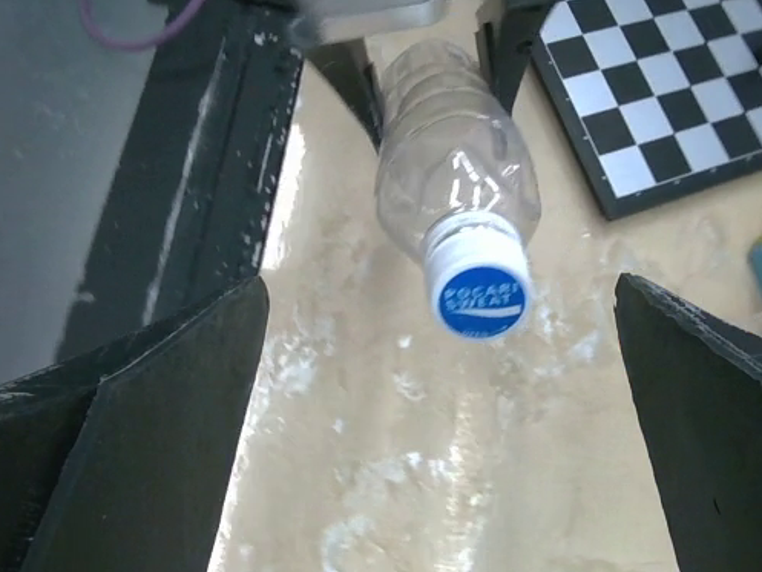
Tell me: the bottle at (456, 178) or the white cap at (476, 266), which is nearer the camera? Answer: the white cap
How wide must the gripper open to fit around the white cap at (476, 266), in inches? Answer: 1.1 inches
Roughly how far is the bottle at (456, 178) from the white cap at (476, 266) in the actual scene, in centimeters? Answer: 4.2 centimeters
